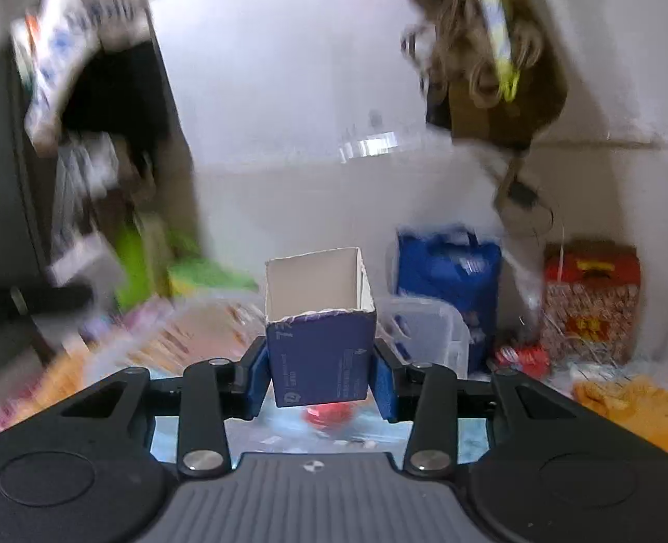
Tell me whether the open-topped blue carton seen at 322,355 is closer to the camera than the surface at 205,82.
Yes.
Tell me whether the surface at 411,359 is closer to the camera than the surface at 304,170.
Yes.
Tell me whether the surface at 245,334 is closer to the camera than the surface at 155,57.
Yes.
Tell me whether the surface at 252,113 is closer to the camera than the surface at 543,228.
No.
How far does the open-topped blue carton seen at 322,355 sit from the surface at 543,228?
About 86.5 cm.
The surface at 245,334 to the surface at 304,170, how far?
About 70.7 cm.
